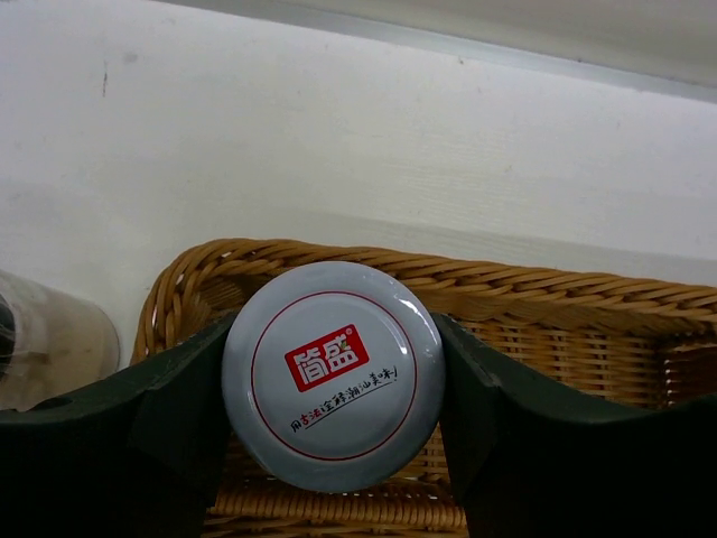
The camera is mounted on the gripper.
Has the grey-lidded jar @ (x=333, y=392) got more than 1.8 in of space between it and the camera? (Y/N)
Y
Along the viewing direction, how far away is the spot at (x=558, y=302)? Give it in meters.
0.199 m
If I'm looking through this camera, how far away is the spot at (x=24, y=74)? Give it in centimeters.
25.6 cm
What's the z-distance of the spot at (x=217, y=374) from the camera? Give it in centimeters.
12.0 cm
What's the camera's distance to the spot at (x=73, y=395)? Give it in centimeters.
8.2 cm
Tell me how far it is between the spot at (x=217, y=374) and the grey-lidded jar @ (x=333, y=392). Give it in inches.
1.3 in
